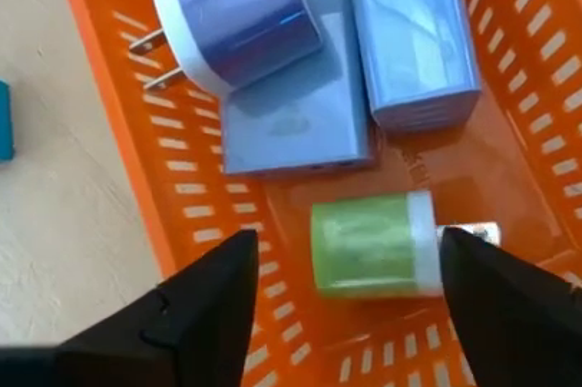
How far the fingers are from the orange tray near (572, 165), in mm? Around 65mm, I'd say.
